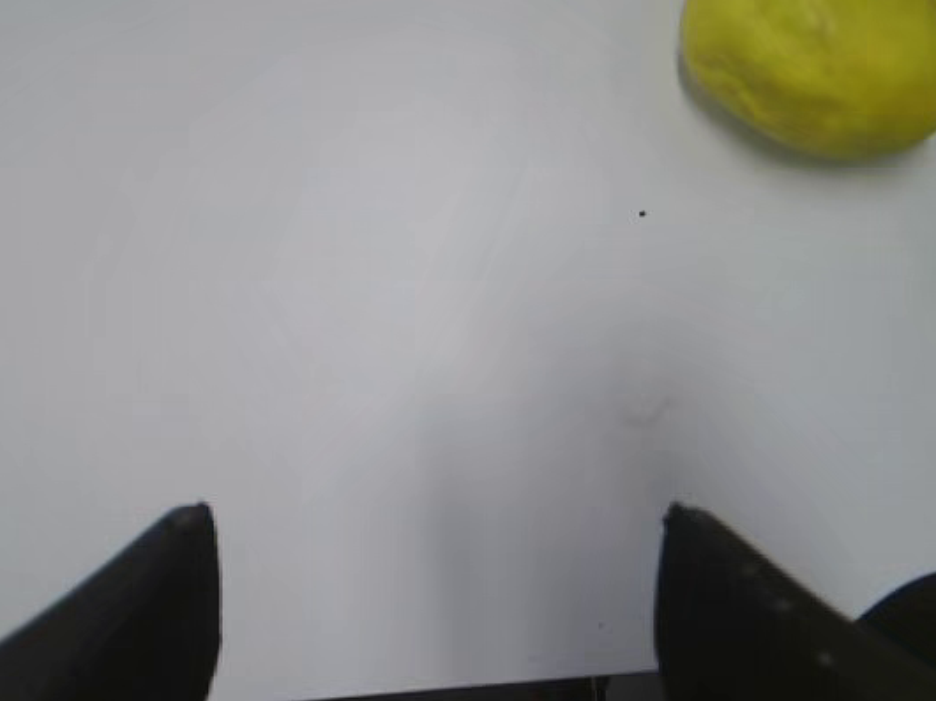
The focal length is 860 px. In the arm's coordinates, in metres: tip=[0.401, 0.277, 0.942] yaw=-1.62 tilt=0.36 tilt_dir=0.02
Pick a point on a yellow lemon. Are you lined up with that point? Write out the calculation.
Yellow lemon: pixel (825, 43)
Going straight down, the gripper lands at: (441, 437)
Gap right in the image ≈ 0.103 m
Gap up in the image ≈ 0.115 m
Image right, in the arm's axes = (cos(yaw), sin(yaw)) = (cos(-1.62), sin(-1.62)) = (-0.049, -0.999)
Image up, in the arm's axes = (-sin(yaw), cos(yaw)) = (0.999, -0.049)
Move = gap right × image right + gap up × image up = 0.103 × (-0.049, -0.999) + 0.115 × (0.999, -0.049) = (0.110, -0.109) m
New position = tip + move = (0.401, 0.277) + (0.110, -0.109) = (0.511, 0.168) m
Length of the move = √(0.110² + (-0.109)²) = 0.155 m
Lined up (within 0.02 m)? 0.155 ≥ 0.02, so no
